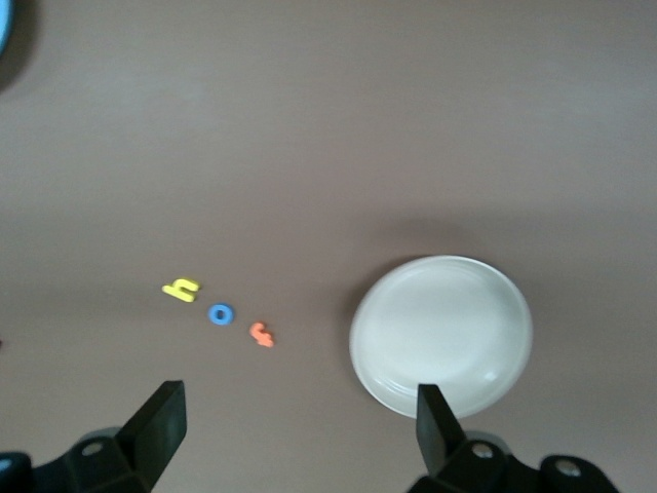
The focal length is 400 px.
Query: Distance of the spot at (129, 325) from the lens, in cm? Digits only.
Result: 45.4
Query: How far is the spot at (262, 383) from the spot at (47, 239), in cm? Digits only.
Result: 28.8
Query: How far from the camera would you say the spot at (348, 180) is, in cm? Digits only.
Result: 41.8
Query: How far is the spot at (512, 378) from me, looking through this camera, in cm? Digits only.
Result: 45.1
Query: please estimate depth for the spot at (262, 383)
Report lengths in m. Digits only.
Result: 0.474
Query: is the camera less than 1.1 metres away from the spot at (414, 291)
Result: yes
